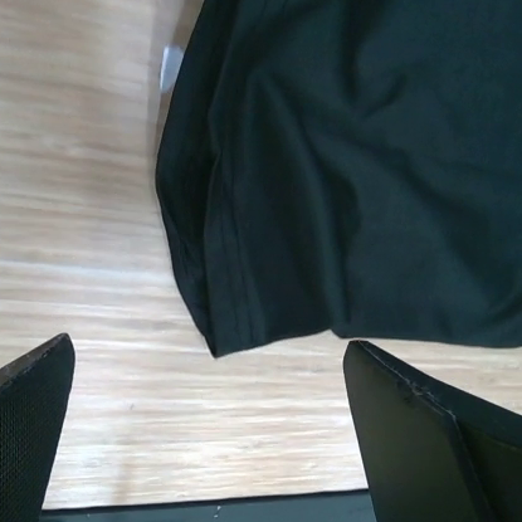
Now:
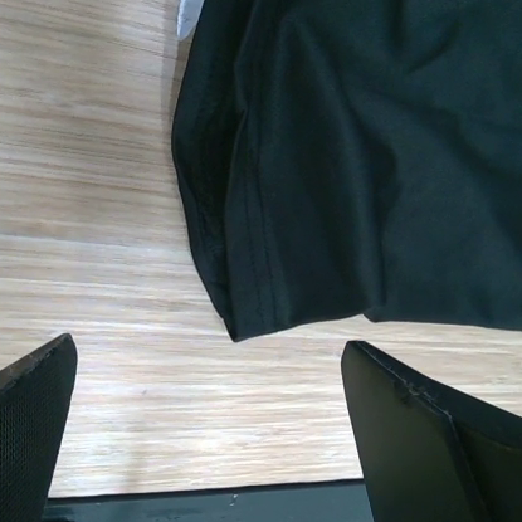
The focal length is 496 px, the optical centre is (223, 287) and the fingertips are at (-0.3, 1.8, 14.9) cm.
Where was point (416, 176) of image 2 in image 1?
[375, 208]
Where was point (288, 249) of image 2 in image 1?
[261, 272]
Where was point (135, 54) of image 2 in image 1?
[123, 104]
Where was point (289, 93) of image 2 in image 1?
[258, 137]
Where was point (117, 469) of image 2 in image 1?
[106, 481]
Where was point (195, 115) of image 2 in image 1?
[176, 156]
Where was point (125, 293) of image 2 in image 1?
[114, 314]
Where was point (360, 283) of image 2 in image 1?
[326, 303]
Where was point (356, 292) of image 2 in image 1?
[323, 311]
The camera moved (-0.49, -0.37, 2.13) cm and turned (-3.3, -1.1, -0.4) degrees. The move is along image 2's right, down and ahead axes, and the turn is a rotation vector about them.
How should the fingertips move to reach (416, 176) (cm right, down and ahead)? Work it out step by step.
Match in image 1: (375, 208)
Lens distortion: small
Without the rotation = (375, 208) rotated by (3.3, 1.1, 0.4) degrees = (388, 179)
Shift in x = 388 - 416 = -28 px
Pixels from centre = 388 - 223 = 165 px
Depth = (focal length * move right - pixels from centre * move ahead) / shift = (496 * (-0.49) - 165 * 2.13) / (-28) = (-243.04 - 351.45) / (-28) = -594.49 / (-28) = 21.2 cm
Right of the camera = (x - centre x) * depth / focal length = (416 - 223) * 21.2 / 496 = 8.2 cm
Down from the camera = (y - centre y) * depth / focal length = (176 - 287) * 21.2 / 496 = -4.7 cm
Offset = (right, down, depth) - fingertips = (8.2, -4.7, 21.2) - (-0.3, 1.8, 14.9) = (8.5, -6.5, 6.3) cm
Between the fingers? no
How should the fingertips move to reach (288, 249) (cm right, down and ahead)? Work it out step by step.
Match in image 1: (261, 272)
Lens distortion: small
Without the rotation = (261, 272) rotated by (3.3, 1.1, 0.4) degrees = (271, 244)
Shift in x = 271 - 288 = -17 px
Pixels from centre = 271 - 223 = 48 px
Depth = (focal length * move right - pixels from centre * move ahead) / shift = (496 * (-0.49) - 48 * 2.13) / (-17) = (-243.04 - 102.24) / (-17) = -345.28 / (-17) = 20.3 cm
Right of the camera = (x - centre x) * depth / focal length = (288 - 223) * 20.3 / 496 = 2.7 cm
Down from the camera = (y - centre y) * depth / focal length = (249 - 287) * 20.3 / 496 = -1.6 cm
Offset = (right, down, depth) - fingertips = (2.7, -1.6, 20.3) - (-0.3, 1.8, 14.9) = (3.0, -3.4, 5.4) cm
Between the fingers? no
